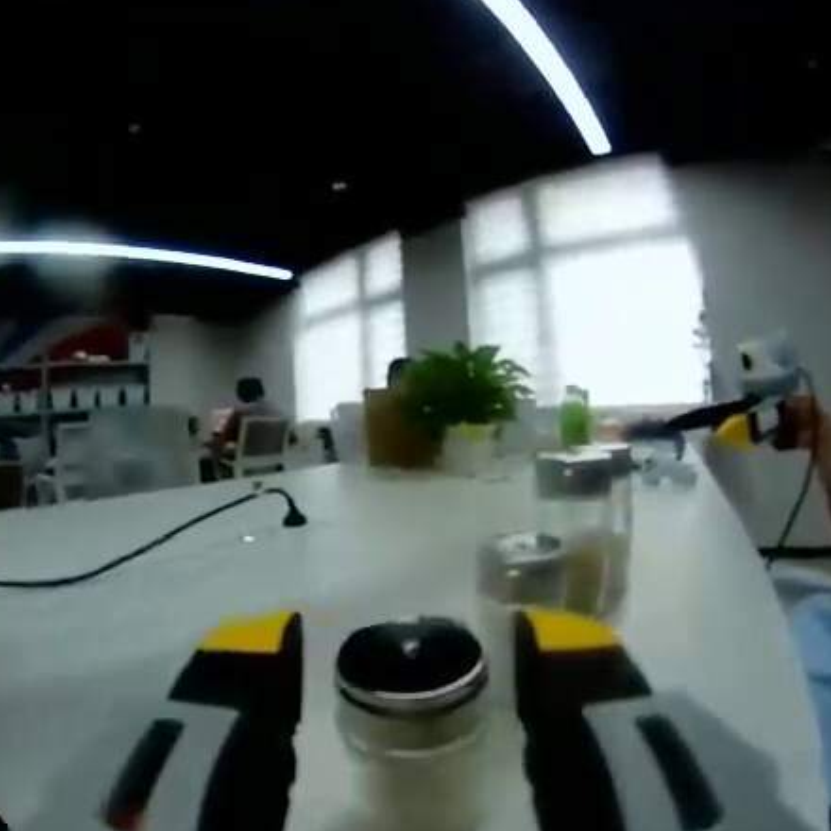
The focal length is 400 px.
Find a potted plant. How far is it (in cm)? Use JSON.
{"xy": [461, 390], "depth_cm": 106.2}
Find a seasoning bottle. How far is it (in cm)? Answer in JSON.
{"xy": [410, 673], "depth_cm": 9.1}
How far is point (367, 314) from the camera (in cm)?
363.8
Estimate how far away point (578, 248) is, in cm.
232.2
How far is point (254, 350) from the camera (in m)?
4.98
